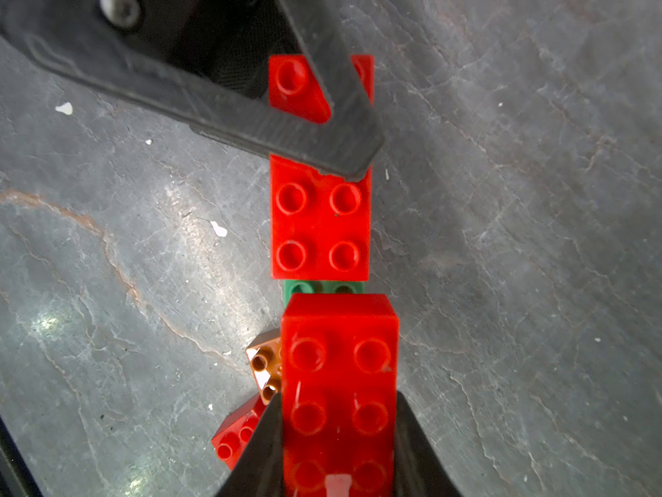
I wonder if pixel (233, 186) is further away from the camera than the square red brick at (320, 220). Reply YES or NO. YES
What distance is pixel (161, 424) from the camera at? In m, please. 0.181 meters
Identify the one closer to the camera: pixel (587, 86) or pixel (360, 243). Pixel (360, 243)
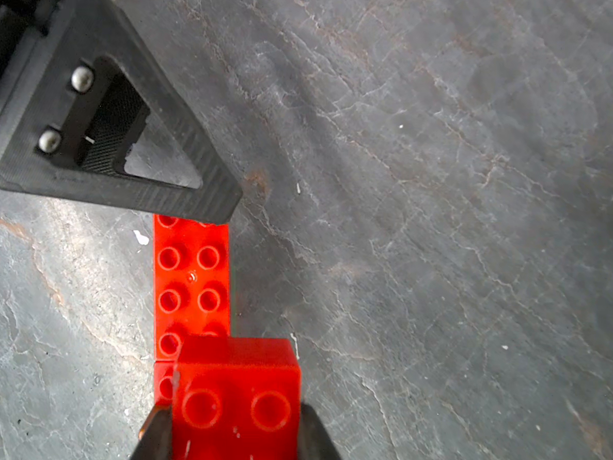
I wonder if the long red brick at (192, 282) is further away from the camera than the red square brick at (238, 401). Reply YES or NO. YES
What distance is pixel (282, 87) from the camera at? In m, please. 0.222 meters
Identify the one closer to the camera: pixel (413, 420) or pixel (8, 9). Pixel (8, 9)
